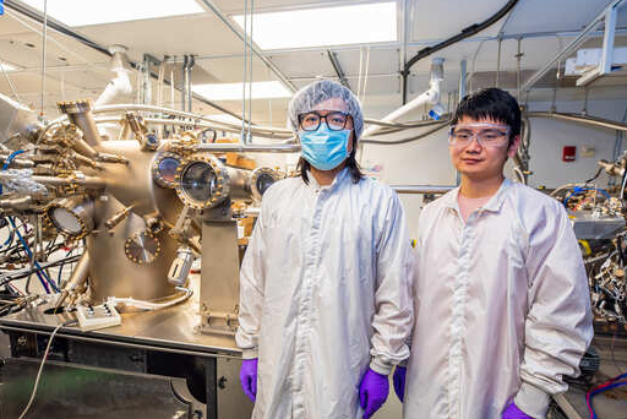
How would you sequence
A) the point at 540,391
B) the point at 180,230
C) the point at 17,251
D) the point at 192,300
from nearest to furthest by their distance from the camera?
the point at 540,391 → the point at 180,230 → the point at 192,300 → the point at 17,251

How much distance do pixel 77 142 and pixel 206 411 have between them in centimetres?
131

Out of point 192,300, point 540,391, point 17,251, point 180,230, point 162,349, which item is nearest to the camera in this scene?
point 540,391

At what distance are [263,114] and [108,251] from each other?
3.31 metres

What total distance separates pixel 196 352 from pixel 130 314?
537mm

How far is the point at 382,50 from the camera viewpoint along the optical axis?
2.53 meters

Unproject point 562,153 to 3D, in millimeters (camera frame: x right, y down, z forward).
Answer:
(3076, -675, 3815)

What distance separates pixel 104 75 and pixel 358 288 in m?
3.38

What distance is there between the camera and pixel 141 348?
50.5 inches

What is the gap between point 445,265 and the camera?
97 cm

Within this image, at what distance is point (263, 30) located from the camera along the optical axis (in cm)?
228

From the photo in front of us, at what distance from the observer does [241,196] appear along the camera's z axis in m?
1.50

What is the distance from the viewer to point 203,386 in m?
1.56

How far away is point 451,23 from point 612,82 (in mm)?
2468

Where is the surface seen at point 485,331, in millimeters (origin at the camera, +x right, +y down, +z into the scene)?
(497, 352, 872)

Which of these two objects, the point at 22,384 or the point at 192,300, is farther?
the point at 192,300

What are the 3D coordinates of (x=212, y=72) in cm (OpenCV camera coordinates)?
(-90, -122, 304)

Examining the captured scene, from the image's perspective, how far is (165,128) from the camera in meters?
2.89

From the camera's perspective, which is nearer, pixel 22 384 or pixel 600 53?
pixel 22 384

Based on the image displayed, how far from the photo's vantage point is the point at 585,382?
1.86 m

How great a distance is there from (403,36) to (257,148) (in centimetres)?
151

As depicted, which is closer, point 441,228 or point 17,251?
point 441,228

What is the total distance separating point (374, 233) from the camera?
0.98 metres
